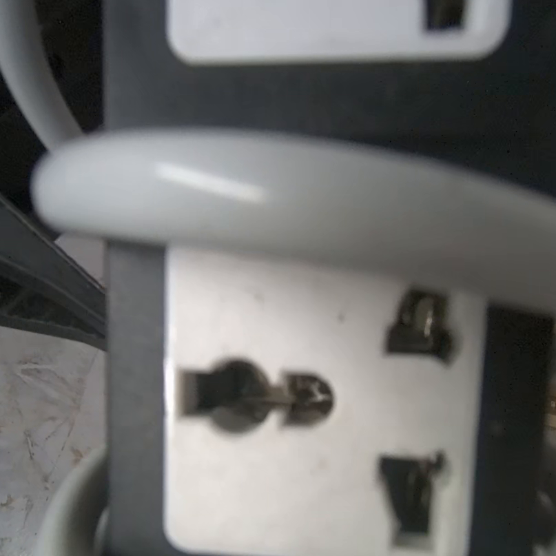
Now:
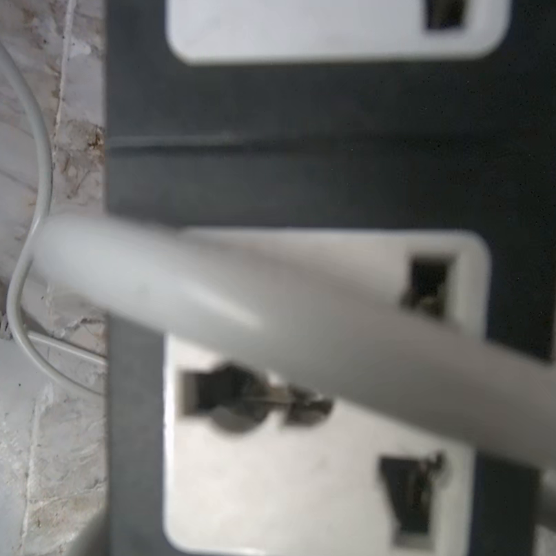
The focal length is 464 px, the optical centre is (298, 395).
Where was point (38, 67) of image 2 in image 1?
hidden
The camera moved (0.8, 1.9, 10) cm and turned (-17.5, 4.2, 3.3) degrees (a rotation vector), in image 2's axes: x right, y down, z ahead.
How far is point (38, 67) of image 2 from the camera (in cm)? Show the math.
In image 1: hidden, so can't triangulate
Estimated depth ~ 37.8 cm
